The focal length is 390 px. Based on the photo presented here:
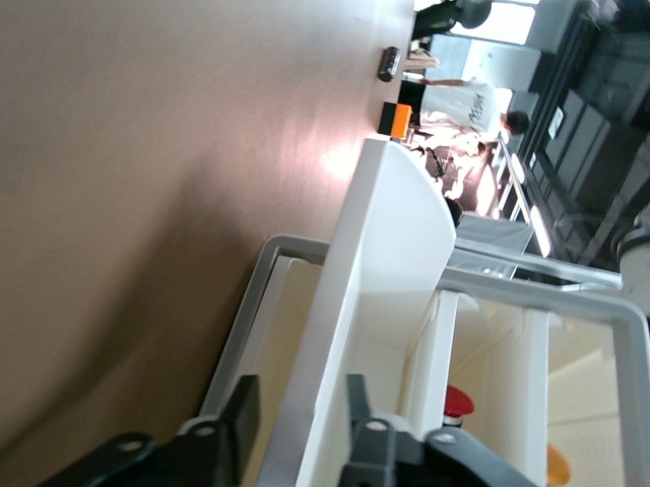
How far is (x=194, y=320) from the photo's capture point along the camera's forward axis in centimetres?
23.0

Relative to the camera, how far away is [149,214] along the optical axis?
167mm

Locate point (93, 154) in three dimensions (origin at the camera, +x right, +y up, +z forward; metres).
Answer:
(-0.078, 0.031, 0.130)

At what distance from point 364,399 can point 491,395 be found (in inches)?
9.96

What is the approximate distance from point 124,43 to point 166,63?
2.4 cm

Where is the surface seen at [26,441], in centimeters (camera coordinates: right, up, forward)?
(-10.0, -6.4, 12.9)

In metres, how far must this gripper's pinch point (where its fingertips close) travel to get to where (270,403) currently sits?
0.147

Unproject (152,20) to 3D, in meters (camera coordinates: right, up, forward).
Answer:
(-0.064, 0.083, 0.142)

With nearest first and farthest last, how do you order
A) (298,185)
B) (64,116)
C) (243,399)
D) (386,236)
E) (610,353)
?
(64,116), (243,399), (386,236), (610,353), (298,185)

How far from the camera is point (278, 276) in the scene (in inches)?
12.34

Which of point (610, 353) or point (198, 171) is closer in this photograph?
point (198, 171)

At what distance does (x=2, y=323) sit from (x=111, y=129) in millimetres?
69

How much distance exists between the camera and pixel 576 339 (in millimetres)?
311

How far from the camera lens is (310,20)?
1.008 feet

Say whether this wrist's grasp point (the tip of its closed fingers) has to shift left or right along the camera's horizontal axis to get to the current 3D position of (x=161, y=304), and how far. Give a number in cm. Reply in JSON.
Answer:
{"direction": "left", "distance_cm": 7.1}

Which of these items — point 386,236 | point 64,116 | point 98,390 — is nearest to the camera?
point 64,116

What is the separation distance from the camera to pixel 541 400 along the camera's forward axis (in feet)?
0.864

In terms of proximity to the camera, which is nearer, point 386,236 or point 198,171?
point 198,171

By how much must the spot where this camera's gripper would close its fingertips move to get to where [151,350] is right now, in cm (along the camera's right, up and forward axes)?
(-7.6, 1.2, 2.7)

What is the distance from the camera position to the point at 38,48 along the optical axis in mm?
104

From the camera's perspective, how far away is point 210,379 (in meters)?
0.277

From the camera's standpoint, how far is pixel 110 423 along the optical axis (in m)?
0.172

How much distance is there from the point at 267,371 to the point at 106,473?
202 mm

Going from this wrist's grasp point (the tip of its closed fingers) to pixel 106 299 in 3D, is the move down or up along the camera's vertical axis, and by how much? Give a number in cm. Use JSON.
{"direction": "up", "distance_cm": 4.2}

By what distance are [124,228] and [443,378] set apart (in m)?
0.219

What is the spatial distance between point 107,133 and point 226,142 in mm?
91

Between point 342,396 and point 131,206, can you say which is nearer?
point 131,206
